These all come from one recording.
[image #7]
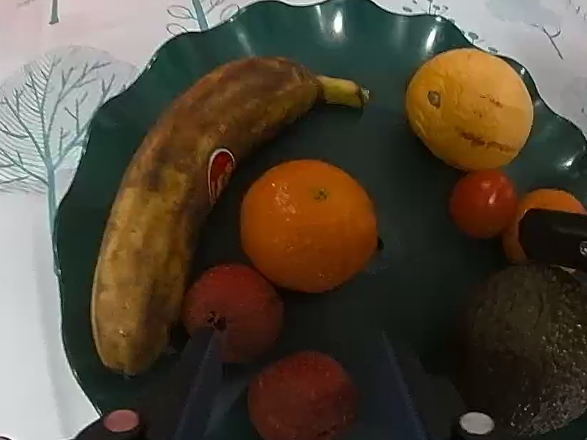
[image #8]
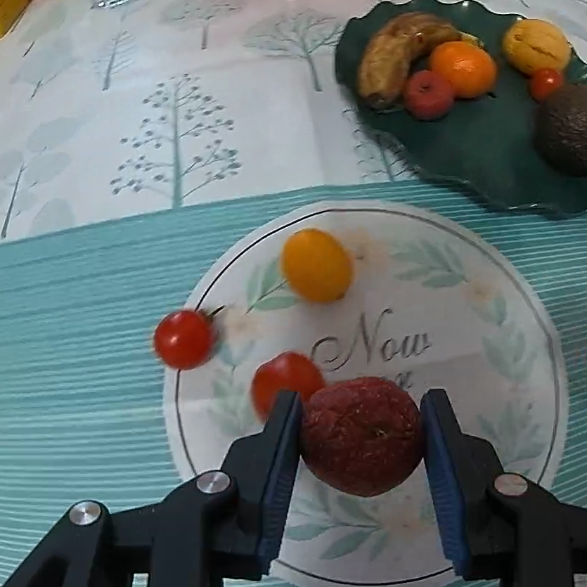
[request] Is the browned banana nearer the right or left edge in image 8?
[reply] Right.
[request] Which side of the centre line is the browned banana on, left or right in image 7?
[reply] Left.
